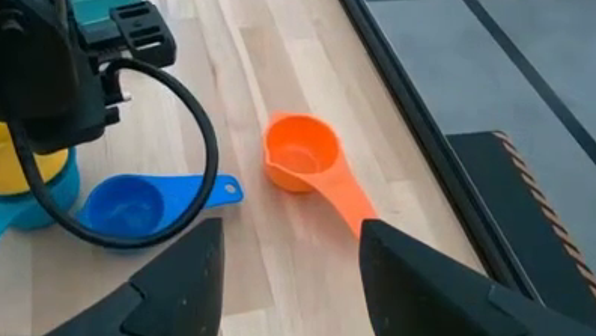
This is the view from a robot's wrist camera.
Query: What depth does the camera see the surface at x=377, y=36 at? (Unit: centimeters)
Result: Around 59.8 cm.
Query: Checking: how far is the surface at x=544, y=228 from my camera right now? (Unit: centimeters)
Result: Maybe 157.1 cm.
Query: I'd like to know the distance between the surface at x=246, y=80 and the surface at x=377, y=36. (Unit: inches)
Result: They're about 7.0 in apart.
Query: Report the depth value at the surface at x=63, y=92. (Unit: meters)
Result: Depth: 0.206 m.
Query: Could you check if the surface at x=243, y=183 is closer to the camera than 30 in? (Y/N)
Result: Y.
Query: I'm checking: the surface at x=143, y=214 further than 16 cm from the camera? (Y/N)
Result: Y.
